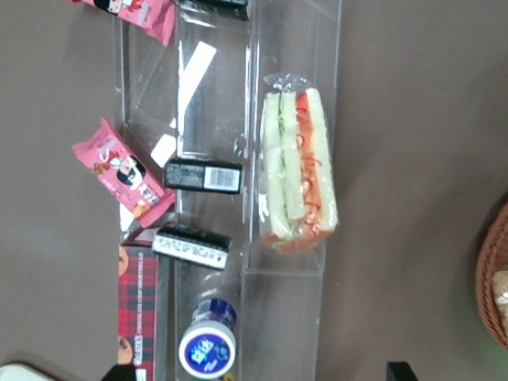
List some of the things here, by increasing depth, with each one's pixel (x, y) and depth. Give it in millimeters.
- wrapped sandwich: [300, 209], 308 mm
- small black box: [180, 173], 401 mm
- small black box: [211, 250], 421 mm
- pink snack packet: [106, 154], 466 mm

